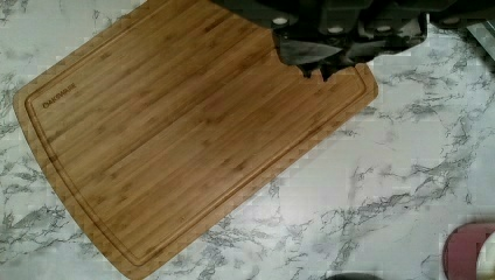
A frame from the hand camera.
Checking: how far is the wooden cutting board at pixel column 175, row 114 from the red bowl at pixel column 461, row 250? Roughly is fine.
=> roughly 38cm
